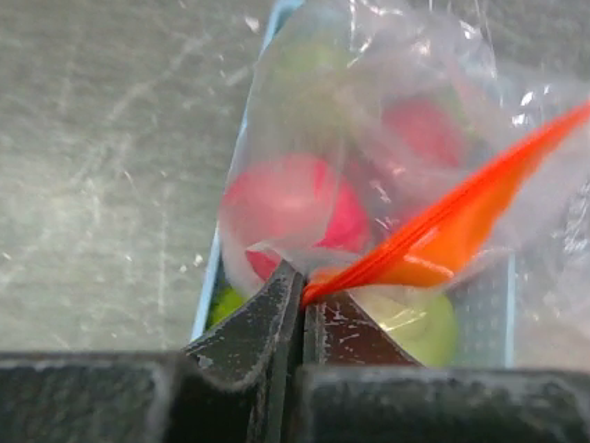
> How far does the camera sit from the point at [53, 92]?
~420 millimeters
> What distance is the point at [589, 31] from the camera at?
~611 millimeters
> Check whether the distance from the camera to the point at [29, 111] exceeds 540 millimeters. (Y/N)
N
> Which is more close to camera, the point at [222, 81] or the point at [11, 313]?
the point at [11, 313]
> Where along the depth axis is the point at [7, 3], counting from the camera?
~431 millimeters
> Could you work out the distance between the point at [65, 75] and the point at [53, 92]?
~17 millimeters
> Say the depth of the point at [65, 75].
~426 millimeters
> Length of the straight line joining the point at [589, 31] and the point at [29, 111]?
~600 millimeters
